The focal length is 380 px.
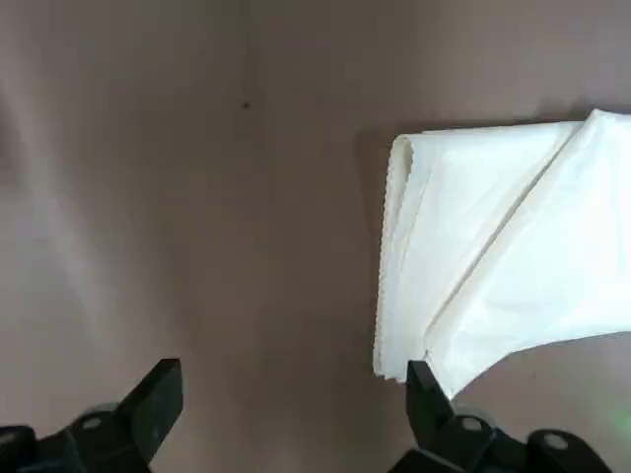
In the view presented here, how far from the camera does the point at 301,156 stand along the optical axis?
0.279 metres

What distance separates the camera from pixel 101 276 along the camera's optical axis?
0.859 feet

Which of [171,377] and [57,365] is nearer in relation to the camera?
[171,377]

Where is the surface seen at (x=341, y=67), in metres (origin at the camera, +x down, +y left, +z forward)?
(-0.123, -0.017, 0.268)

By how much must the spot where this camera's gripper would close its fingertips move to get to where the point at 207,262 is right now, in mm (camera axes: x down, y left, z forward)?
(-35, 73, 127)

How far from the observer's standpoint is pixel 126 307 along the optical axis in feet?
0.901

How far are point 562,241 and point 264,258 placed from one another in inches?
10.71

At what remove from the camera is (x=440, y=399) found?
0.358 feet

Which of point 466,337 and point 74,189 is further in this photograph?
point 466,337

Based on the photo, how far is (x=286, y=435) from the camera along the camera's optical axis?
0.362 m

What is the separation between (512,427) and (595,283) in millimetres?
221

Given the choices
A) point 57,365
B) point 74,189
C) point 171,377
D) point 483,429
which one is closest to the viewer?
point 483,429

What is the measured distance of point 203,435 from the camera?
0.332 m

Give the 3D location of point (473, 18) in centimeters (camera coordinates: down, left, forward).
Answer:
(-16.9, -11.8, 28.6)

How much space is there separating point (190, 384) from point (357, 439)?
190 mm

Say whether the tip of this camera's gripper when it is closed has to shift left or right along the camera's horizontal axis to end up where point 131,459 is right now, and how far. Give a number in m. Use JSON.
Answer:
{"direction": "left", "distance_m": 0.029}

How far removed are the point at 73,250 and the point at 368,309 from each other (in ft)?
0.766

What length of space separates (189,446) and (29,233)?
218 millimetres

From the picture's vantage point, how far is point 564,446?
86 millimetres

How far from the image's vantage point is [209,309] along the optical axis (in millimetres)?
295

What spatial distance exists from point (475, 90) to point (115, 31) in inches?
10.23

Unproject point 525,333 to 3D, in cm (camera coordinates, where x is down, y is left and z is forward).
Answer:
(9.0, -20.4, 37.3)

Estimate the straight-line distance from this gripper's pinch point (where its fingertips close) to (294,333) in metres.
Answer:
0.174

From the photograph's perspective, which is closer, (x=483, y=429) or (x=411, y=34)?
(x=483, y=429)

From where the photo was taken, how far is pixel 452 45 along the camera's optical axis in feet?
0.946

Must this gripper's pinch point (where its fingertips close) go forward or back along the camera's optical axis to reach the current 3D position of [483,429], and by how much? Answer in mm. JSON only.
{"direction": "back", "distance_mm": 63}

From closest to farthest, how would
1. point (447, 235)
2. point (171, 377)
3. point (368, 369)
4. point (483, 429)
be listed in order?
point (483, 429), point (171, 377), point (447, 235), point (368, 369)
